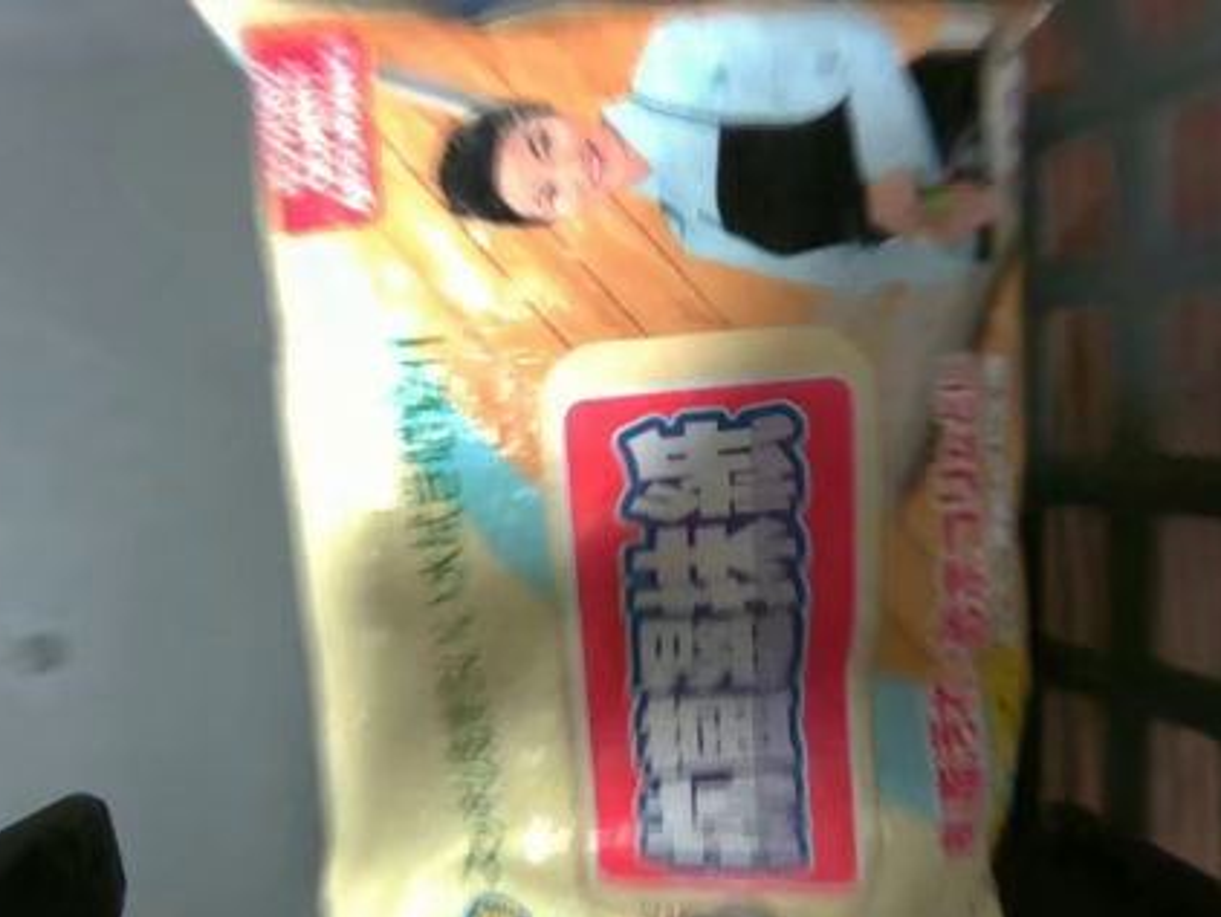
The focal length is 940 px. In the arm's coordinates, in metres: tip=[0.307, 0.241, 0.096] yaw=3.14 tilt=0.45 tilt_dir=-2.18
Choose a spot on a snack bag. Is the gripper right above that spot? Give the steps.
Snack bag: at (565, 791)
Where the gripper would land: (471, 719)
Offset right in the picture ≈ 0.013 m
Offset up in the picture ≈ -0.011 m
Picture right, in the arm's axes = (cos(yaw), sin(yaw)) = (cos(3.14), sin(3.14)) = (-1.000, 0.002)
Picture up, in the arm's axes = (-sin(yaw), cos(yaw)) = (-0.002, -1.000)
Move = offset right * picture right + offset up * picture up = 0.013 * (-1.000, 0.002) + (-0.011) * (-0.002, -1.000) = (-0.013, 0.011) m
Goal = tip + move = (0.307, 0.241) + (-0.013, 0.011) = (0.294, 0.252) m
Length of the move = sqrt((-0.013)^2 + 0.011^2) = 0.017 m
Lined up (within 0.02 m)? 0.017 < 0.02, so yes
